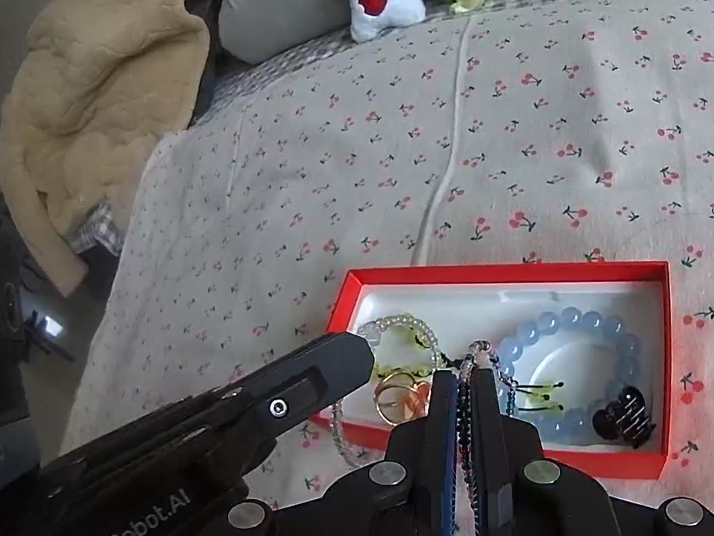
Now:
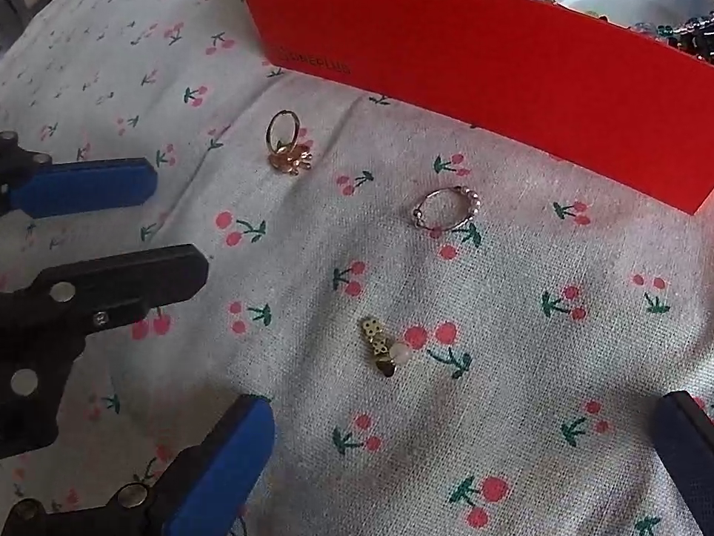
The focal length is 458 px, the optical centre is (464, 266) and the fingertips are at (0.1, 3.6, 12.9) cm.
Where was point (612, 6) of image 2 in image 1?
[563, 364]
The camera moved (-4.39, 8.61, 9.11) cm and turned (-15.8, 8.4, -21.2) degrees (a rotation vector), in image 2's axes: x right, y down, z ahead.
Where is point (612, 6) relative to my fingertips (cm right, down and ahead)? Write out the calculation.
Same point in image 1: (563, 364)
Lens distortion: too large to triangulate
Depth by eye: about 13.0 cm
Right of the camera: about 5.0 cm
Down from the camera: about -8.8 cm
Offset = (right, down, depth) - fingertips = (5.0, -8.8, 13.0) - (0.1, 3.6, 12.9) = (4.9, -12.4, 0.1) cm
Would the fingertips close on that exact spot? no
